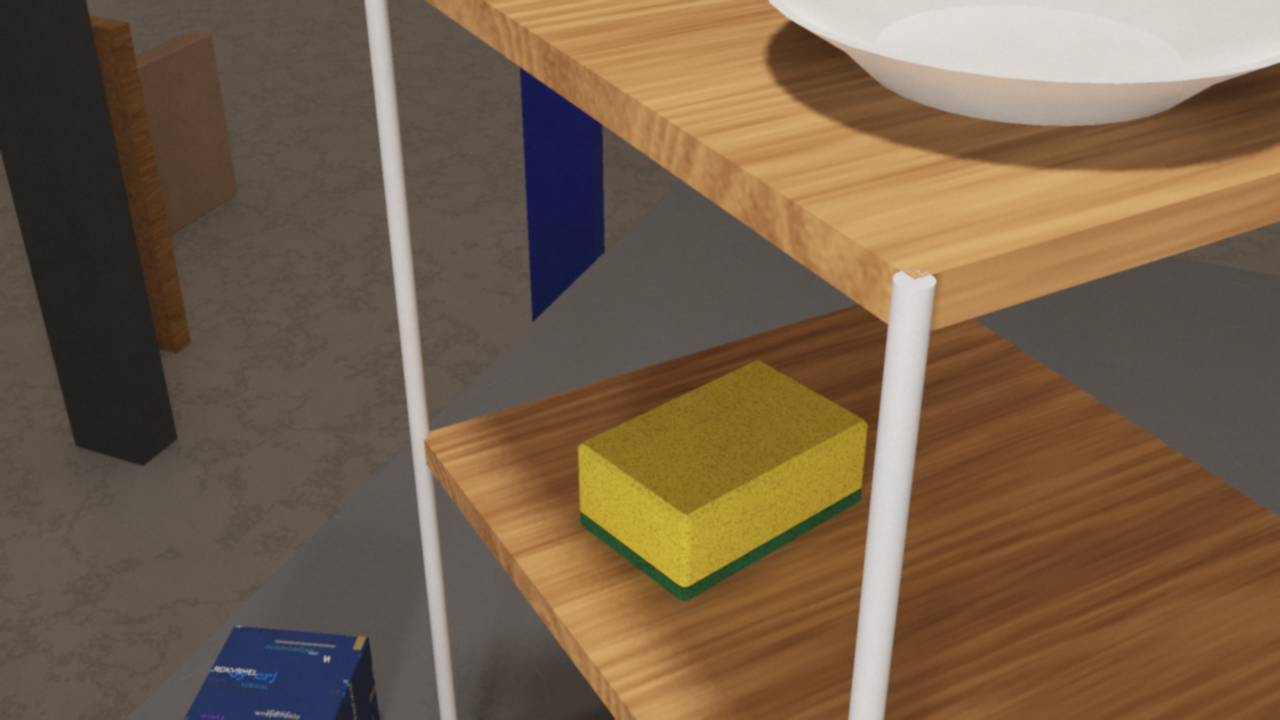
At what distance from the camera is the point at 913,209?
0.310m

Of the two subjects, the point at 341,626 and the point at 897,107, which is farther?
the point at 341,626

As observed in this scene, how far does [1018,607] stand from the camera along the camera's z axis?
0.531 meters

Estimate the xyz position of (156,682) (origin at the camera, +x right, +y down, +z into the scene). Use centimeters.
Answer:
(-73.0, 48.7, 214.7)

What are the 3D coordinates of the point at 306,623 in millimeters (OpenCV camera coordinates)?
(-205, 162, 874)

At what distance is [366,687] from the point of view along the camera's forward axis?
0.763 meters

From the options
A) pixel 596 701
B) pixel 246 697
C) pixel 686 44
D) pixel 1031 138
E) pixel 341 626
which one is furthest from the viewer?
pixel 341 626

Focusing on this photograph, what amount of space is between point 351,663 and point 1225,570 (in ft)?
1.413

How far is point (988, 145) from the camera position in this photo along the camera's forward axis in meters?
0.340

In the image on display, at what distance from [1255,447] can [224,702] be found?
73.5cm

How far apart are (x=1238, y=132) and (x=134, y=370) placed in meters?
2.436

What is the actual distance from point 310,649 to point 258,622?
0.137 meters

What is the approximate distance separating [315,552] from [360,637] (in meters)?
0.185

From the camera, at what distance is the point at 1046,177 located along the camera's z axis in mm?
324

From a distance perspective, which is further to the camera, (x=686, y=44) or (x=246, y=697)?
(x=246, y=697)

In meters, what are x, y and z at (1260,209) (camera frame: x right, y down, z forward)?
(0.144, -0.035, 0.329)

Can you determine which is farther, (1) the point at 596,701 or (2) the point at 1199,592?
(1) the point at 596,701

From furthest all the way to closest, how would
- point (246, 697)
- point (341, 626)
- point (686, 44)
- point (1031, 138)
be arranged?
point (341, 626) → point (246, 697) → point (686, 44) → point (1031, 138)

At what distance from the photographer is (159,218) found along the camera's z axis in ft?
9.280

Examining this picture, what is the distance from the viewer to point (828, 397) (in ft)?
2.150

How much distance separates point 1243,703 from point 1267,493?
0.545 metres

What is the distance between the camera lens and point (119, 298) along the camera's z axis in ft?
8.099

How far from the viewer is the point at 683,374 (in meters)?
0.673
